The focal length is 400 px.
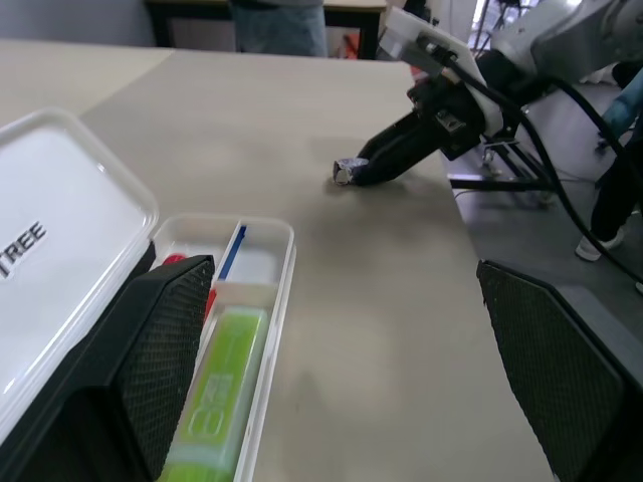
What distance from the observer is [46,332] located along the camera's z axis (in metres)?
0.152

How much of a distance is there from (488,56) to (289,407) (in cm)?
25.3

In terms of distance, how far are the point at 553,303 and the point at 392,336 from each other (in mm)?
133

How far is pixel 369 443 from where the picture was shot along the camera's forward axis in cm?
15.8

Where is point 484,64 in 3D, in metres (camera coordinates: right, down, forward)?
(0.110, -0.121, 0.264)

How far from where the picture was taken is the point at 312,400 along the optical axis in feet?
0.563

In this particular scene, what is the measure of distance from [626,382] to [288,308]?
0.537 ft

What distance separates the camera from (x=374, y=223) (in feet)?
0.903

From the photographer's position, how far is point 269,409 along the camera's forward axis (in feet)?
0.550

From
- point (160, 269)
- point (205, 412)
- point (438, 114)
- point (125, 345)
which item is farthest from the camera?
point (438, 114)

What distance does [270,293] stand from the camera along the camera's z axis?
0.639 ft

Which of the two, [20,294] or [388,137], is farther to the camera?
[388,137]

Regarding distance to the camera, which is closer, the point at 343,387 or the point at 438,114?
the point at 343,387

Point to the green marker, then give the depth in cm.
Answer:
[221, 382], 15.1 cm

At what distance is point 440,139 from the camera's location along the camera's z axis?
0.910ft

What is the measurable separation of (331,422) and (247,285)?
7.3cm

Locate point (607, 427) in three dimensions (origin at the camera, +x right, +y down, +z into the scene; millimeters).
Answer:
(43, 27, 58)

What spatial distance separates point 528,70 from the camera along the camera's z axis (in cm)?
26.0
